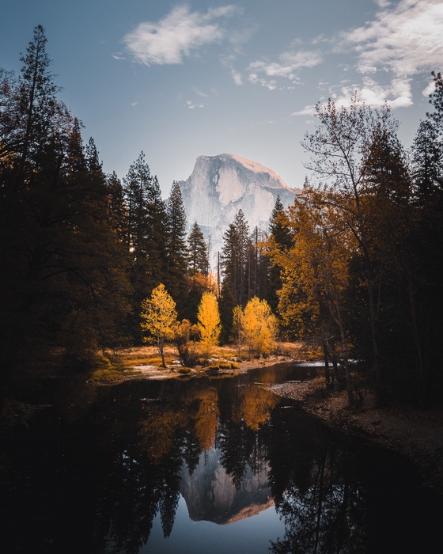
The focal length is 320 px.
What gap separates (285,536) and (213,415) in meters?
11.7

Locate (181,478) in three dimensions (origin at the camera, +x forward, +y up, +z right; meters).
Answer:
(11.30, -7.12, -1.41)

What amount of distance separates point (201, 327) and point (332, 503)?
3086 centimetres

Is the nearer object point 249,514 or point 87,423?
point 249,514

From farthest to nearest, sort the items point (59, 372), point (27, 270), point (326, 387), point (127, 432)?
point (59, 372), point (326, 387), point (127, 432), point (27, 270)

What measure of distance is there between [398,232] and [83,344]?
17024 mm

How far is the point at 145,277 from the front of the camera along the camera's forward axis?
4381 cm

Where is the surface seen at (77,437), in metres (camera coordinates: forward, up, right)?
(14.57, -7.30, -6.54)

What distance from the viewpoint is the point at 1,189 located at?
11344 millimetres

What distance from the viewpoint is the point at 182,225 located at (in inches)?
2251

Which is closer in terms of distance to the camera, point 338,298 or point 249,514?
point 249,514

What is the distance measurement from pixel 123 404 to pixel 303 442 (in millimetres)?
12350

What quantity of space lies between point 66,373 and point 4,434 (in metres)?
18.1

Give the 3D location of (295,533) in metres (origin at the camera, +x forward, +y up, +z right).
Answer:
(8.12, -6.50, 1.88)

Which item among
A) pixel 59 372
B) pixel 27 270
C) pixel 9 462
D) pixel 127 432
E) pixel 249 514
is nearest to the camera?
pixel 249 514

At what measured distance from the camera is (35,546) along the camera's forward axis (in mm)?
6832

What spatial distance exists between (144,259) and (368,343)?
33529mm

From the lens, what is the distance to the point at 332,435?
1445 cm

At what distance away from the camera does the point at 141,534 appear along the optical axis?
7.84m

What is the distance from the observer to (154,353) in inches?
1628

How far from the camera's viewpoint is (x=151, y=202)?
47.4 meters

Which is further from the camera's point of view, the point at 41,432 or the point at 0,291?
the point at 41,432

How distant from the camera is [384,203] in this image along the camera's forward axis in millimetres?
13945
